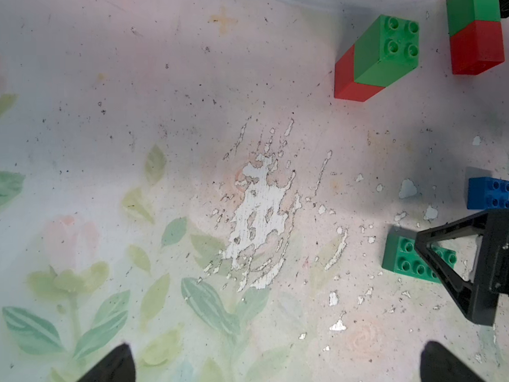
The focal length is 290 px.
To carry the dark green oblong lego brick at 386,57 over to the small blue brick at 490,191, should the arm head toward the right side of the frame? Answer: Yes.
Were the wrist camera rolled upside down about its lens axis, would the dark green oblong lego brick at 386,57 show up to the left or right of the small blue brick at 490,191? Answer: Right.
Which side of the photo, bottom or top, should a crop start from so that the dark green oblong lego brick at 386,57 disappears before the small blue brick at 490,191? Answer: Top.
